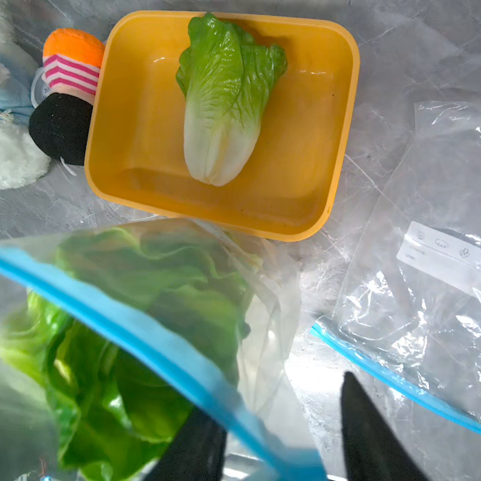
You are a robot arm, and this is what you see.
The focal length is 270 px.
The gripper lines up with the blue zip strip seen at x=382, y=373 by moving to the right.
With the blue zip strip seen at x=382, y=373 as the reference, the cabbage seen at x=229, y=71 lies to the left in the picture.
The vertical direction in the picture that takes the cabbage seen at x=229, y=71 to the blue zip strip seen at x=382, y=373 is down.
